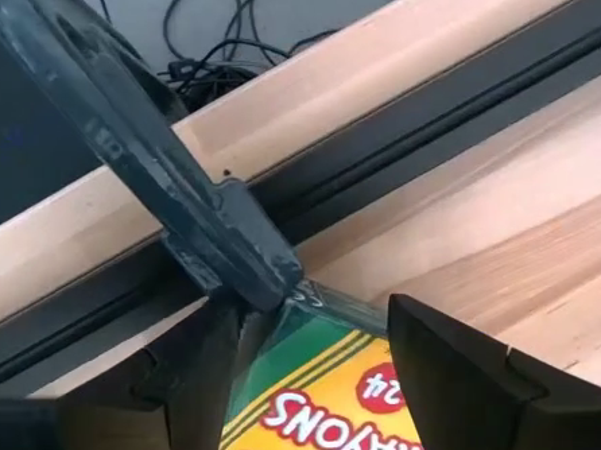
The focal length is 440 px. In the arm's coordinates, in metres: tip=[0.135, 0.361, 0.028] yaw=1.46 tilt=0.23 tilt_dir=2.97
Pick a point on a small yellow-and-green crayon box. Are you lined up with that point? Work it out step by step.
Small yellow-and-green crayon box: at (332, 412)
Spot straight below the gripper: (312, 309)
Gap right in the picture ≈ 0.007 m
Gap up in the picture ≈ -0.032 m
Picture right, in the arm's axes = (cos(yaw), sin(yaw)) = (cos(1.46), sin(1.46)) = (0.111, 0.994)
Picture up, in the arm's axes = (-sin(yaw), cos(yaw)) = (-0.994, 0.111)
Move = gap right * picture right + gap up * picture up = 0.007 * (0.111, 0.994) + (-0.032) * (-0.994, 0.111) = (0.033, 0.003) m
Goal = tip + move = (0.135, 0.361) + (0.033, 0.003) = (0.168, 0.364) m
Distance to move = sqrt(0.033^2 + 0.003^2) = 0.033 m
Lined up (within 0.02 m)? 0.033 >= 0.02, so no
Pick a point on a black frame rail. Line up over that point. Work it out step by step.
Black frame rail: at (380, 130)
Spot straight below the gripper: (312, 309)
Gap right in the picture ≈ 0.017 m
Gap up in the picture ≈ 0.046 m
Picture right, in the arm's axes = (cos(yaw), sin(yaw)) = (cos(1.46), sin(1.46)) = (0.111, 0.994)
Picture up, in the arm's axes = (-sin(yaw), cos(yaw)) = (-0.994, 0.111)
Move = gap right * picture right + gap up * picture up = 0.017 * (0.111, 0.994) + 0.046 * (-0.994, 0.111) = (-0.044, 0.022) m
Goal = tip + move = (0.135, 0.361) + (-0.044, 0.022) = (0.091, 0.383) m
Distance to move = sqrt((-0.044)^2 + 0.022^2) = 0.049 m
Lined up before moving (within 0.02 m)? 0.049 >= 0.02, so no
